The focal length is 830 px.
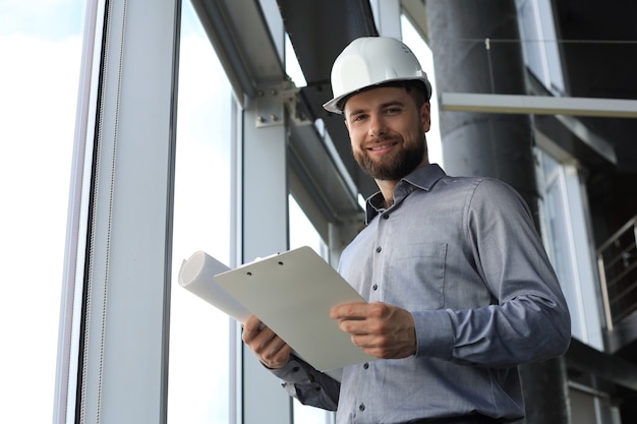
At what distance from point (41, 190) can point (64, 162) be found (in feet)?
0.62

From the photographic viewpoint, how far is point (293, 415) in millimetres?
4367

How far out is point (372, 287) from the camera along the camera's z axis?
184 cm

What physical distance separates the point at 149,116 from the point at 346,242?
4.32 metres

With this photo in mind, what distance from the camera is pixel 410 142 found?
1.98m

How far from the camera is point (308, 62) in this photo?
4.22m

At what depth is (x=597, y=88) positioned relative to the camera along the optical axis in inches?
192

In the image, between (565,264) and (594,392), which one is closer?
(565,264)

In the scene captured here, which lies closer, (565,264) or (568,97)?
(568,97)

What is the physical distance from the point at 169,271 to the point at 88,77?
2.13ft

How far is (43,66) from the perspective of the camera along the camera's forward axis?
2129 millimetres

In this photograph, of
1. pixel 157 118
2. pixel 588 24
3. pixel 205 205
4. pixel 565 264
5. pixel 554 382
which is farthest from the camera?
pixel 565 264

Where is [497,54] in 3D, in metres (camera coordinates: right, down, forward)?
(1.03, -0.91, 4.77)

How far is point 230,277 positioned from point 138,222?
1096 mm

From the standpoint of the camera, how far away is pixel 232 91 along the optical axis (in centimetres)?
439

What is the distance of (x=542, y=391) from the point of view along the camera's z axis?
214 inches

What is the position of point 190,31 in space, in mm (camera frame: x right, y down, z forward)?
(-551, -782, 3578)

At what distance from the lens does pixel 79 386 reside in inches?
87.2

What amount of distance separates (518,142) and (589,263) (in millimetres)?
4737

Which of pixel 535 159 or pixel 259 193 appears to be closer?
pixel 259 193

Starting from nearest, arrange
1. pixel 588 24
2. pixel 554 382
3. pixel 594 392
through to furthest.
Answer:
1. pixel 554 382
2. pixel 588 24
3. pixel 594 392

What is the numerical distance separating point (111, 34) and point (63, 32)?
32 cm

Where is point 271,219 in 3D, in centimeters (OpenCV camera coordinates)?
(-26, 4, 452)
